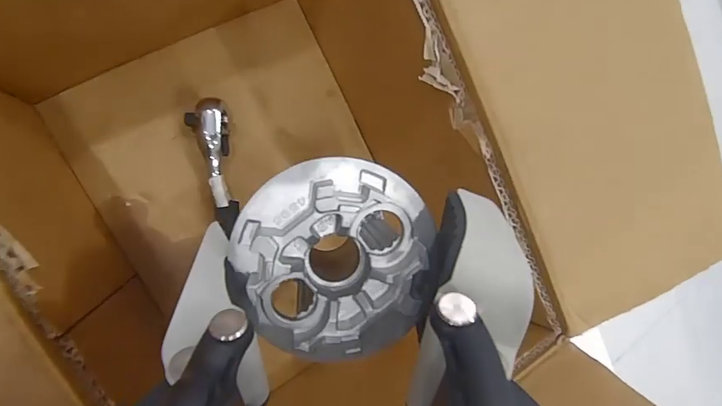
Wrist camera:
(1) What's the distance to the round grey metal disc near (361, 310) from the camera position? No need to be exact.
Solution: about 4in
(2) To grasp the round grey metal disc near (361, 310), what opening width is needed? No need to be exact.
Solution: about 2in
